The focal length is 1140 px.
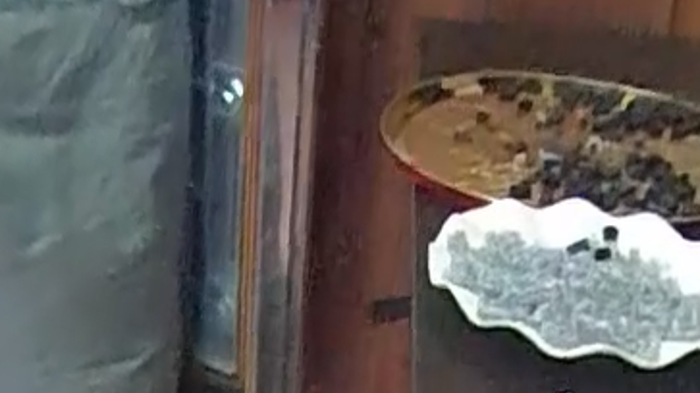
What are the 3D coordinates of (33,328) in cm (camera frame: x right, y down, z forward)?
(-36.1, 15.1, 127.7)

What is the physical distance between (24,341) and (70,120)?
0.876ft

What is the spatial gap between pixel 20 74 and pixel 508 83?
521 millimetres

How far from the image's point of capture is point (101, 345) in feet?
4.586

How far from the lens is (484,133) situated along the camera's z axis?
36.73 inches

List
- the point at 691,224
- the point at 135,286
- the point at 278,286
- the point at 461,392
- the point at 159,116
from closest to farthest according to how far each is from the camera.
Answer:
the point at 461,392, the point at 691,224, the point at 159,116, the point at 135,286, the point at 278,286

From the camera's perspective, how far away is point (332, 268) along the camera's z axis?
4.873 ft

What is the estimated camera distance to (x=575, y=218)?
755 mm

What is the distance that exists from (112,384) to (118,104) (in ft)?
1.367

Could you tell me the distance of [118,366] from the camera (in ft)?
4.781

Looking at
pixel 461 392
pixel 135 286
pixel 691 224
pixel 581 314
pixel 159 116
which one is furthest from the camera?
pixel 135 286

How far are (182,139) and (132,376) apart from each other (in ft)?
1.200

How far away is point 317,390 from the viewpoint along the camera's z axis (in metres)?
1.612

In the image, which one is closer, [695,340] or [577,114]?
[695,340]

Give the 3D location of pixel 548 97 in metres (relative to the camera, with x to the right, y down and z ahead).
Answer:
(0.175, -0.087, 1.024)

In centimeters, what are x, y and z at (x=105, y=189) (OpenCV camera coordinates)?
(-28.5, -0.8, 131.2)

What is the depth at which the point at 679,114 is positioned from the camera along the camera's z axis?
0.977 metres

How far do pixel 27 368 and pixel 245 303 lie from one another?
356mm

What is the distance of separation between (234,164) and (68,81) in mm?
321

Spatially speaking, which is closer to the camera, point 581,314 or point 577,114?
point 581,314

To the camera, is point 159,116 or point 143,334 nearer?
point 159,116

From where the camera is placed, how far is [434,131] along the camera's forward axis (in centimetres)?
92.7

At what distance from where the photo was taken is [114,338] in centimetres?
142.4
